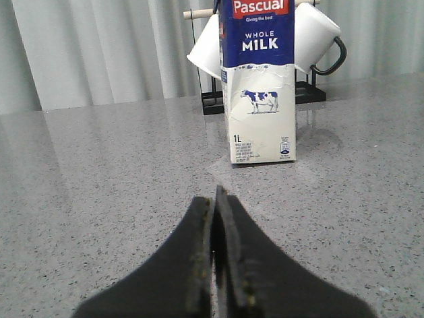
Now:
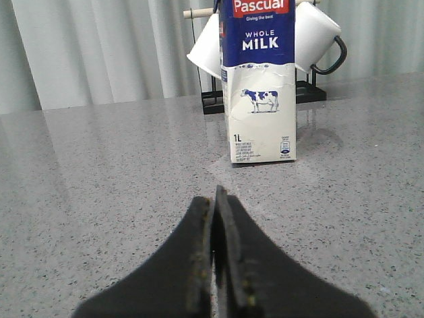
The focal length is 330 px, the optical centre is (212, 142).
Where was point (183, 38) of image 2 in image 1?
[183, 38]
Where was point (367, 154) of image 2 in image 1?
[367, 155]
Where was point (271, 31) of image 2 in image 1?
[271, 32]
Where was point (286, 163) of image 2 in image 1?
[286, 163]
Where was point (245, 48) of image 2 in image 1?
[244, 49]
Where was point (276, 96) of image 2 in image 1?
[275, 97]
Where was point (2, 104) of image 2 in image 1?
[2, 105]
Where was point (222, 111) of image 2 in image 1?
[222, 112]
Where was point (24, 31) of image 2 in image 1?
[24, 31]
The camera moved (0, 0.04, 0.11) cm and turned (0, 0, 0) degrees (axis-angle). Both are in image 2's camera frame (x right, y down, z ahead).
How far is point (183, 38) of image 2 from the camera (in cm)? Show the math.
Match in image 1: (183, 38)
Lens distortion: small
Without the rotation = (183, 38) rotated by (0, 0, 0) degrees = (183, 38)
Shift in x = 183 - 183 = 0 px, too small to triangulate
Depth ≈ 75.0 cm
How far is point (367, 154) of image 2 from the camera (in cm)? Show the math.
Match in image 1: (367, 155)
Lens distortion: small
Without the rotation = (367, 155) rotated by (0, 0, 0) degrees = (367, 155)
Shift in y = 155 - 154 = 1 px, too small to triangulate
Depth ≈ 37.1 cm
